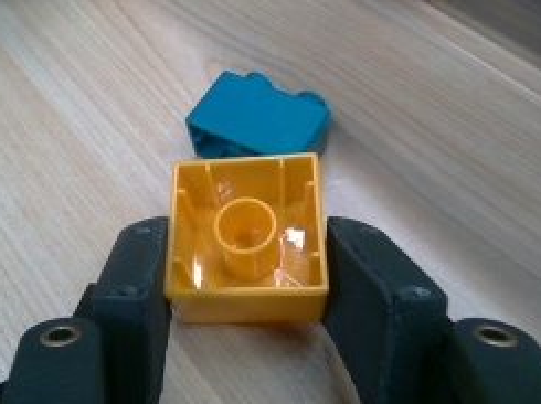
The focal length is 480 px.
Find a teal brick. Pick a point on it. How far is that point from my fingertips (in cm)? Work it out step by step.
Where the fingertips would meet: at (246, 255), depth: about 11.2 cm
Teal brick: at (255, 118), depth: about 11.9 cm
Forward = object depth - fingertip depth = 11.9 - 11.2 = 0.7 cm
Right of the fingertips: about 0.3 cm
Down from the fingertips: about -3.4 cm
Distance = sqrt(forward^2 + right^2 + down^2) = sqrt(0.7^2 + 0.3^2 + (-3.4)^2) = 3.5 cm
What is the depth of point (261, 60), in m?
0.148
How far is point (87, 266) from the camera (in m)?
0.125
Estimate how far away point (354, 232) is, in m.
0.087
